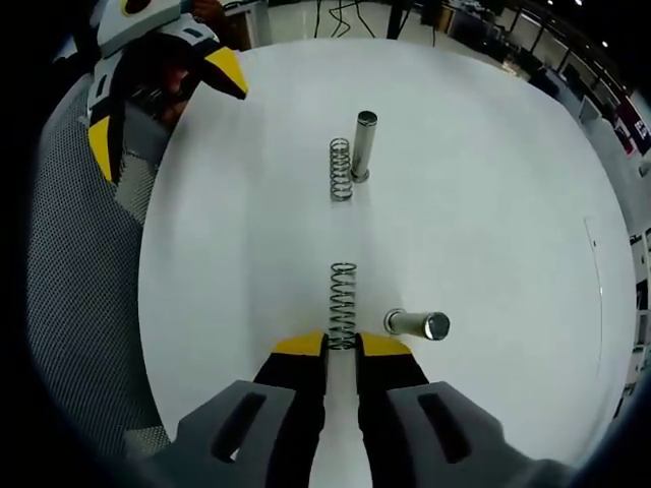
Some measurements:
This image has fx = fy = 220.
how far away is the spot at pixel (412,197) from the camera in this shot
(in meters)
0.155 m
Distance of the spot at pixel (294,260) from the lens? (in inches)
5.5 in
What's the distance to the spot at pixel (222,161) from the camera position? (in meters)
0.170 m
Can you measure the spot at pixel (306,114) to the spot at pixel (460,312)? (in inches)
8.7 in
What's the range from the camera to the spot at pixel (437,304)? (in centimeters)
12.8 cm
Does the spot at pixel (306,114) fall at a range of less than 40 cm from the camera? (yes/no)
yes
